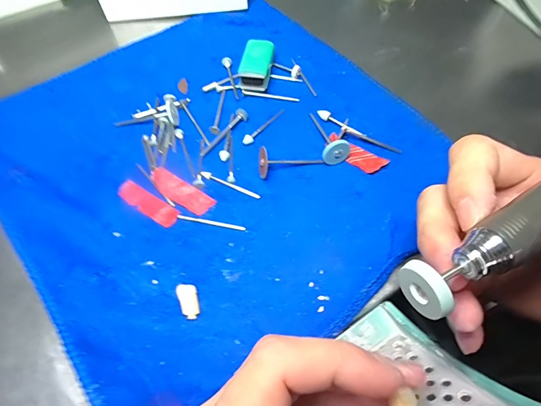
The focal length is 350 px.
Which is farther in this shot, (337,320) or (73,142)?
(73,142)

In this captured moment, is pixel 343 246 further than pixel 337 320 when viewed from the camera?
Yes

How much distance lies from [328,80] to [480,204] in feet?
0.589

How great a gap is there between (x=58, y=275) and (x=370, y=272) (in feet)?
0.607

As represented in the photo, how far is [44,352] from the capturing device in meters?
0.188

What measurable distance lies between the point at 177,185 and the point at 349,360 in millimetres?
161

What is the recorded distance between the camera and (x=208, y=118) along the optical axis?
25.9 cm

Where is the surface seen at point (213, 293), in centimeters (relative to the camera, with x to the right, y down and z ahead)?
(-3.3, 5.3, 20.3)

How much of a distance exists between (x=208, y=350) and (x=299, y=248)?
7.9 cm

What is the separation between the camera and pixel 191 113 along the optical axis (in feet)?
0.856

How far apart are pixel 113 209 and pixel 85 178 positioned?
3.3cm

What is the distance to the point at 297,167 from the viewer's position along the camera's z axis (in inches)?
9.52

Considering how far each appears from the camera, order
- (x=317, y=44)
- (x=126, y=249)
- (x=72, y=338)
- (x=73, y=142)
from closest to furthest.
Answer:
(x=72, y=338) → (x=126, y=249) → (x=73, y=142) → (x=317, y=44)

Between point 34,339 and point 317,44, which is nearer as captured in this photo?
point 34,339

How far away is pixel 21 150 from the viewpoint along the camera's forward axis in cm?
24.3

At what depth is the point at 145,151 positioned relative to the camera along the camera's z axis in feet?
0.802

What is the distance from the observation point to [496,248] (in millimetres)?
119

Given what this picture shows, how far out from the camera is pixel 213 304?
20.1 cm

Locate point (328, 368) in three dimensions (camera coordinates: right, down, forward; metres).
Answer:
(0.018, 0.051, 0.107)

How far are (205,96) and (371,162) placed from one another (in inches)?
5.33

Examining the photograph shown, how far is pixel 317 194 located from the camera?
0.768 feet

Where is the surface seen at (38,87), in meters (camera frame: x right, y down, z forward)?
(-0.182, -0.091, 0.273)

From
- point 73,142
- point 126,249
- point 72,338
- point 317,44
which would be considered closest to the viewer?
point 72,338
